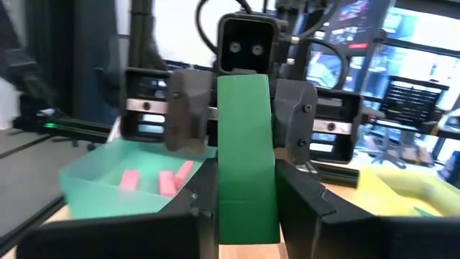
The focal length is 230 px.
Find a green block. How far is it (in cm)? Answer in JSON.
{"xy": [248, 213], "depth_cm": 9.1}
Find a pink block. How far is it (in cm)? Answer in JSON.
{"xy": [168, 191], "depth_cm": 38.7}
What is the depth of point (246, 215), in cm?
9.1
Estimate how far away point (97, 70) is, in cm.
230.6
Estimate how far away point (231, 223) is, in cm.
9.0
